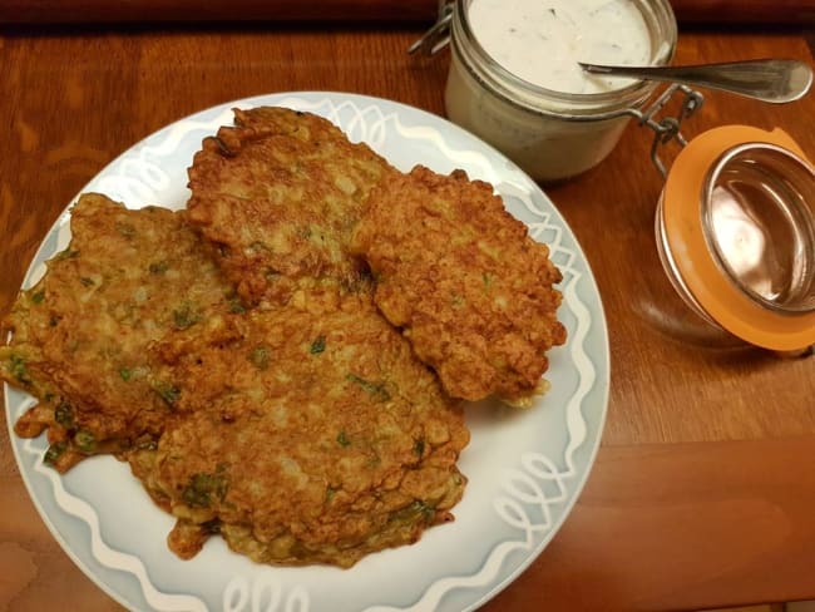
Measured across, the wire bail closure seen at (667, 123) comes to 2.9 cm.
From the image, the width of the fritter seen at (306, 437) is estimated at 12.2 cm.
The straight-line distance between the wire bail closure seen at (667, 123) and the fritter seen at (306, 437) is 21.2 cm.
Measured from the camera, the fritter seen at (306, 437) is 35.2 cm away.
